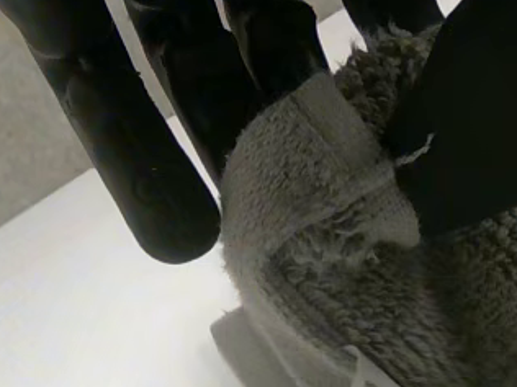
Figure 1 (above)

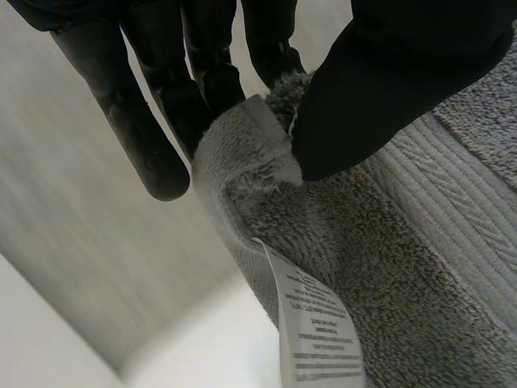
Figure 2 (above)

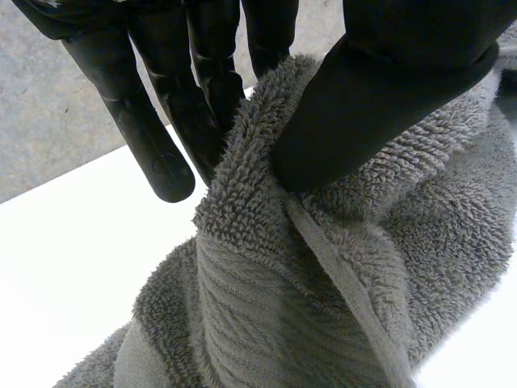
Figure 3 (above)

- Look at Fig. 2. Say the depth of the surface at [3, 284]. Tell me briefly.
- Close to 47.6 centimeters.
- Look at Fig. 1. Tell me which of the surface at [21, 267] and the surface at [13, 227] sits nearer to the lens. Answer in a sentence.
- It looks like the surface at [21, 267] is nearer.
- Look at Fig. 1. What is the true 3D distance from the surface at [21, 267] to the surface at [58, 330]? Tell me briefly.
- 14.7 centimeters
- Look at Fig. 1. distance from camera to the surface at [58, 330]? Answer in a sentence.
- Its depth is about 41.5 centimeters.
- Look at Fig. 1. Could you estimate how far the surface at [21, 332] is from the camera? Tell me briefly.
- Close to 44.0 centimeters.
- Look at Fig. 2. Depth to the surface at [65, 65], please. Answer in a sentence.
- The depth is 50.0 centimeters.
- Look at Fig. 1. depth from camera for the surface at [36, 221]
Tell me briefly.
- Approximately 62.4 centimeters.
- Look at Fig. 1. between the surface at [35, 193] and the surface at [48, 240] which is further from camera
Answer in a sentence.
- The surface at [35, 193] sits farther back.
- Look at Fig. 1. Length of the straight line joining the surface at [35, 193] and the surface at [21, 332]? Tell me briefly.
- Somewhere around 25.3 centimeters.
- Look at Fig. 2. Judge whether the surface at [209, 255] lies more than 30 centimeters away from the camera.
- yes
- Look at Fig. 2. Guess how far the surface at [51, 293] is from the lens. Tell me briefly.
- Somewhere near 53.6 centimeters.
